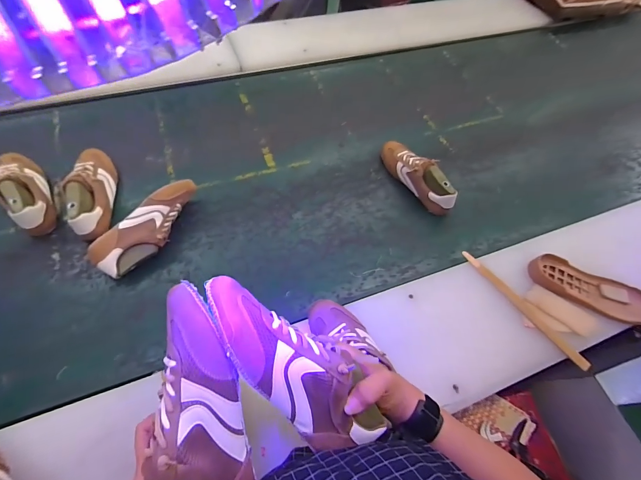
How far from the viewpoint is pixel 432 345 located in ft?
2.137

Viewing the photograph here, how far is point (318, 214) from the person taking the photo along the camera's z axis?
840 mm

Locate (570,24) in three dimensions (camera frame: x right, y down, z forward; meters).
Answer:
(1.089, -0.941, 1.427)

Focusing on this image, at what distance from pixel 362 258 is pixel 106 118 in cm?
84.3

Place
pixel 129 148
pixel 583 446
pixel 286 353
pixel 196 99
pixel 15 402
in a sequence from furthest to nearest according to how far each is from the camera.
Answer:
pixel 196 99
pixel 129 148
pixel 583 446
pixel 15 402
pixel 286 353

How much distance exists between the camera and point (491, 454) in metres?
0.381

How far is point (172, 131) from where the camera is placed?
0.958m

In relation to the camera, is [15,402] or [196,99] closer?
[15,402]

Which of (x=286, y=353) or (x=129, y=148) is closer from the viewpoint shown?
(x=286, y=353)

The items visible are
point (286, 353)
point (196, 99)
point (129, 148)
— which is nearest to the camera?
point (286, 353)

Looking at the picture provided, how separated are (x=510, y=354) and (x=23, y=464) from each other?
103.8cm

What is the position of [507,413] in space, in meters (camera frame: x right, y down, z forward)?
(0.465, 0.430, 0.821)

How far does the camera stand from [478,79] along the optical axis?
124.9 centimetres

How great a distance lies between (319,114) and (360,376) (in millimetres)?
881

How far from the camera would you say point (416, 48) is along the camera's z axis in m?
1.295

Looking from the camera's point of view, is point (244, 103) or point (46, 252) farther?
point (244, 103)

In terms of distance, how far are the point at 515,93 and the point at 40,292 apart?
153.5 cm

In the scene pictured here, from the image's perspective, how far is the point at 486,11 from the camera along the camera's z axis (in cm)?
152.3

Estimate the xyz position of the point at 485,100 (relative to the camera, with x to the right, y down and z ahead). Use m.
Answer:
(0.620, -0.524, 1.231)

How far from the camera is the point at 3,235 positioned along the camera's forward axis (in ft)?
2.467

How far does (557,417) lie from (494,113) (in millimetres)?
990

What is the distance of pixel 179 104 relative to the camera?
1.009 m

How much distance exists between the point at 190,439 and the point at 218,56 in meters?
1.097
